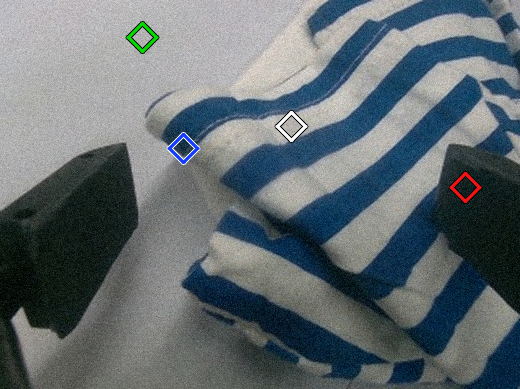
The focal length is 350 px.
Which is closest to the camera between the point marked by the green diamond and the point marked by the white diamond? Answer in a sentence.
Weighing the point marked by the green diamond against the point marked by the white diamond for camera distance, the nearer is the point marked by the white diamond.

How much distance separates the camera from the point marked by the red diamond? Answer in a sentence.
The depth at the point marked by the red diamond is 7.7 cm.

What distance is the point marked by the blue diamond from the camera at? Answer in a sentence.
The distance from the camera to the point marked by the blue diamond is 8.7 cm.

